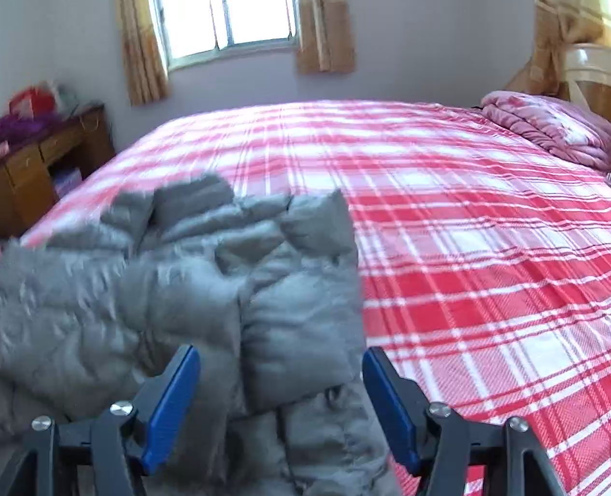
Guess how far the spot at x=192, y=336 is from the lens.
15.6 centimetres.
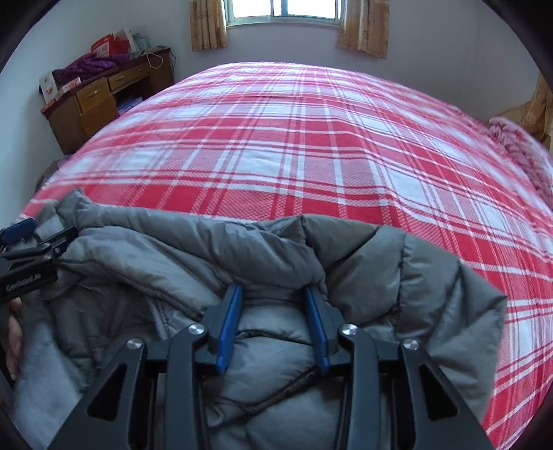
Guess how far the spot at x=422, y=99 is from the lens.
53.4 centimetres.
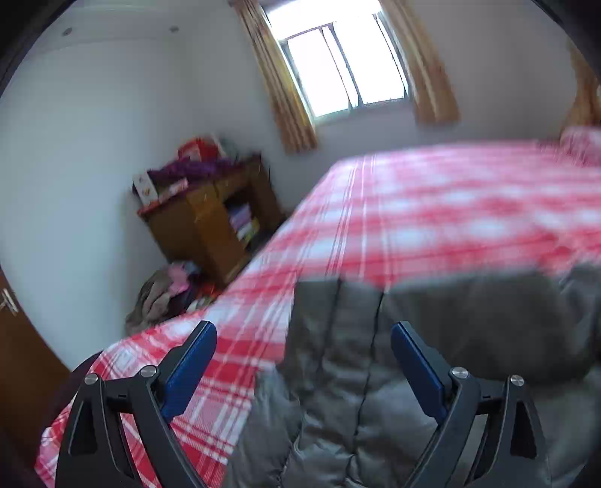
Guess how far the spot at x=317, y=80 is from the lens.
166.2 centimetres.
